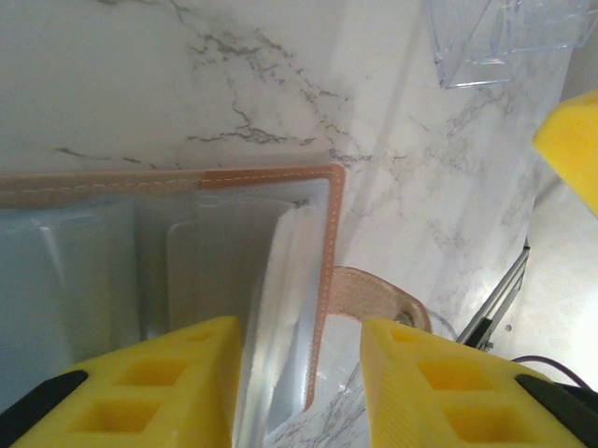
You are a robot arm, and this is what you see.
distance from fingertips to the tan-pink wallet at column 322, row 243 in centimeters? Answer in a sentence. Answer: From the end effector fingertips to the tan-pink wallet at column 322, row 243 it is 4.8 centimetres.
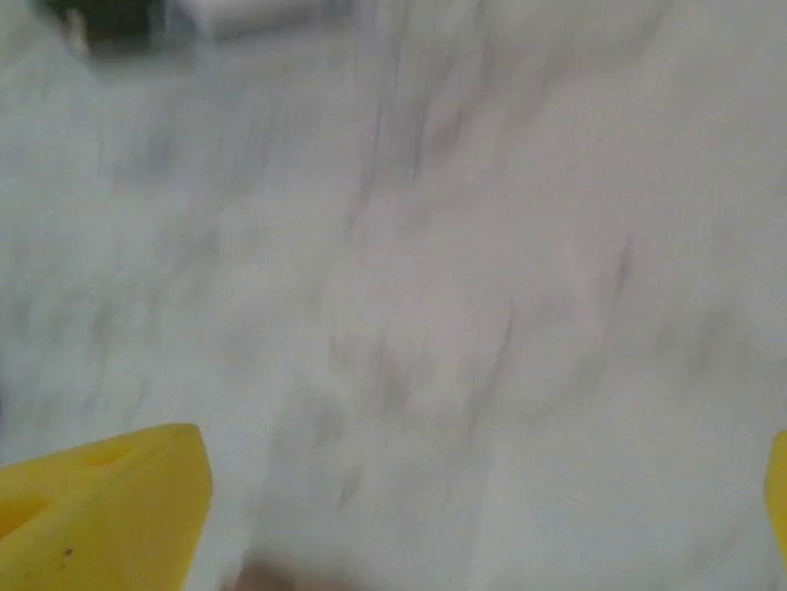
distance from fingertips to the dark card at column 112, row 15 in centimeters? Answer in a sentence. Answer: From the end effector fingertips to the dark card at column 112, row 15 it is 31.9 centimetres.
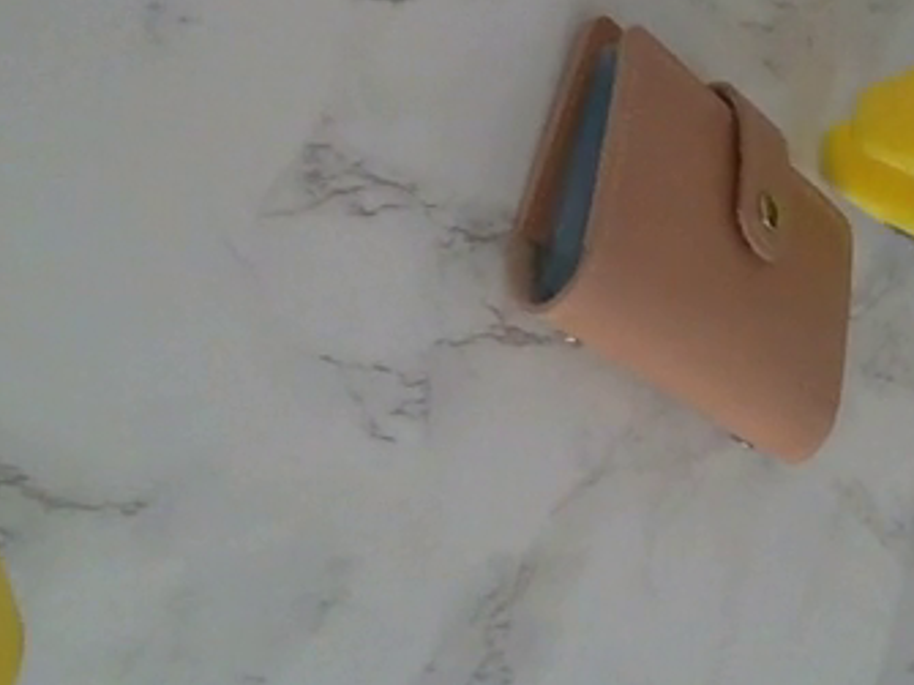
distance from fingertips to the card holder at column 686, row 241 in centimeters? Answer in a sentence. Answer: From the end effector fingertips to the card holder at column 686, row 241 it is 15.2 centimetres.
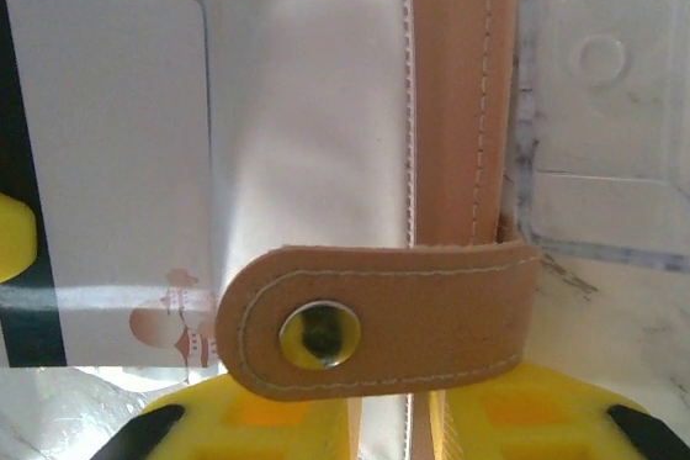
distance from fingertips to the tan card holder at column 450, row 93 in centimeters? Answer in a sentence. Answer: From the end effector fingertips to the tan card holder at column 450, row 93 it is 5.1 centimetres.
